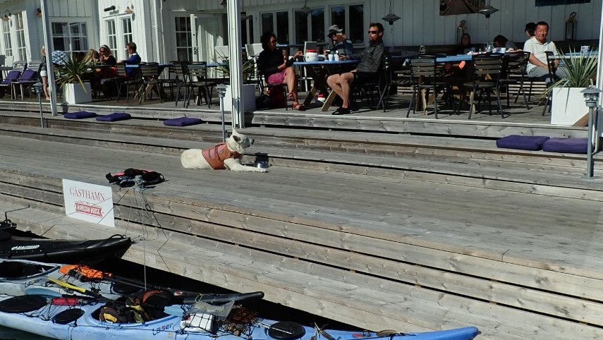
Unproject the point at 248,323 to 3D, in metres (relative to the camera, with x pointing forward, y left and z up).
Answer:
(4.16, 0.40, -1.16)

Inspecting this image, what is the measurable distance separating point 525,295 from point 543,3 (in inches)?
301

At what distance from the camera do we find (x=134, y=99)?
11727mm

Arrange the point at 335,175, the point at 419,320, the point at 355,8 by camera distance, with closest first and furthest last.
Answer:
the point at 419,320
the point at 335,175
the point at 355,8

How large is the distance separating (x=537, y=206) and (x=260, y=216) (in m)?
2.42

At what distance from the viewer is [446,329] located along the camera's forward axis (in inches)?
143

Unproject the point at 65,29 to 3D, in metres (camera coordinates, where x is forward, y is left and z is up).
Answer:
(16.48, 7.22, 4.29)

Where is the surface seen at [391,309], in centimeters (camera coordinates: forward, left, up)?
(387, -62, -97)

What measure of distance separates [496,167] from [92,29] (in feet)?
48.2

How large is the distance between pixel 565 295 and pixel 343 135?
384 cm

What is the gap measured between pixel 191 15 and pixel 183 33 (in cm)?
54

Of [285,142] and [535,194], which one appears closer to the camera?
[535,194]

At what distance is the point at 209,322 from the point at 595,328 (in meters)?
2.58

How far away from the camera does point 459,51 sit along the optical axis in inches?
391

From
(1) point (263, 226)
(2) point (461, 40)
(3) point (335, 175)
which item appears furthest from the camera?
(2) point (461, 40)

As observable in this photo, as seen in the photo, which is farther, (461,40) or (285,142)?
(461,40)

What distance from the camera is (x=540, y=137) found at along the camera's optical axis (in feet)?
19.0

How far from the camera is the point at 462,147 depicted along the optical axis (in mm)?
5928

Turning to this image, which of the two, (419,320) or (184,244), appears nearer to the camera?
(419,320)

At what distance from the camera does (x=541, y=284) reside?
3.56 meters

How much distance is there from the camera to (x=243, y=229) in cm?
503

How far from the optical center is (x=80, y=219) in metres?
6.34

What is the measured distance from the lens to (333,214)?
4.82 m
